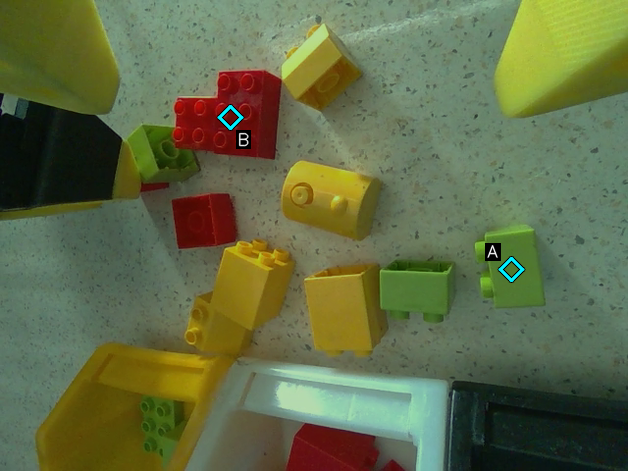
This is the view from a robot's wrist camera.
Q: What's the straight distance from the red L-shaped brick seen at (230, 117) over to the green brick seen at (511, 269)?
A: Approximately 16.7 cm.
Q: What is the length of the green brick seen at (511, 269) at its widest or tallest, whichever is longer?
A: Estimated 3.4 cm.
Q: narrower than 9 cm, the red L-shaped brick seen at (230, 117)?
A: yes
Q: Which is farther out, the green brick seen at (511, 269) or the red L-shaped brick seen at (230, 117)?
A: The red L-shaped brick lies farther out.
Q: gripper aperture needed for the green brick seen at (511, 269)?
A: Roughly 2.3 cm.
